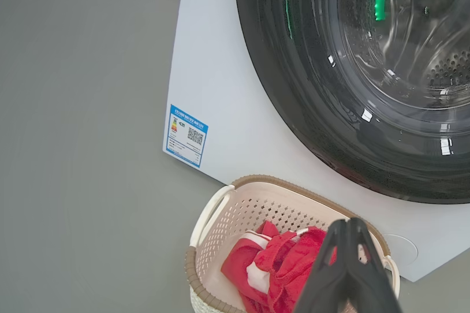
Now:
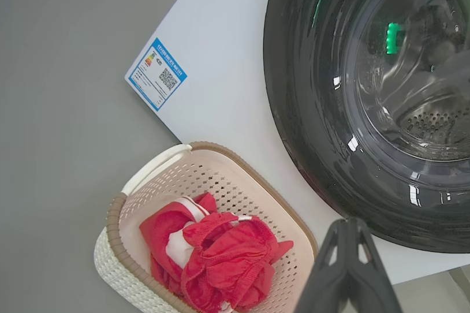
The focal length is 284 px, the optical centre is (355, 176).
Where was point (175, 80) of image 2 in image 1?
[200, 134]
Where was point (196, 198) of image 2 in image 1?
[258, 230]
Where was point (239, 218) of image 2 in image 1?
[298, 233]
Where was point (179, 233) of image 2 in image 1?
[253, 264]
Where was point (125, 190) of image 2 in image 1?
[192, 243]
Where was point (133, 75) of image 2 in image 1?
[168, 145]
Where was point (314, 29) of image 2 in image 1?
[292, 28]
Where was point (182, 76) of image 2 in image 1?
[204, 128]
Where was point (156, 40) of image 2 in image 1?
[172, 106]
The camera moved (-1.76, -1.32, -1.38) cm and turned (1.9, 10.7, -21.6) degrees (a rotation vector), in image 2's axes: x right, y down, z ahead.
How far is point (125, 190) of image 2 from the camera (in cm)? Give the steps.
In image 1: (192, 243)
Lens distortion: too large to triangulate
Depth ≈ 29.4 cm
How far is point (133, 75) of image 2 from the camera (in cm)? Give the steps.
In image 1: (168, 145)
Lens distortion: too large to triangulate
Depth ≈ 45.1 cm
